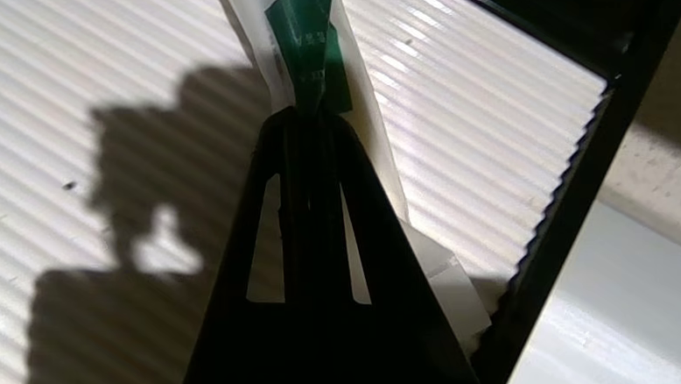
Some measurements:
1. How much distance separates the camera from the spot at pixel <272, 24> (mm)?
123 millimeters.
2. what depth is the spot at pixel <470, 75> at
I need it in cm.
I'd say 16.7 centimeters.
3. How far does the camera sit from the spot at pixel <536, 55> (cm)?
About 17.2 centimeters from the camera.
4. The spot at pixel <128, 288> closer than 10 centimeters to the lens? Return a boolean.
False
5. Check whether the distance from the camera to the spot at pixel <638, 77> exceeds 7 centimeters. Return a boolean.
True
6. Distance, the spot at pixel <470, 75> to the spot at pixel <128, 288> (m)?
Close to 0.110 meters.
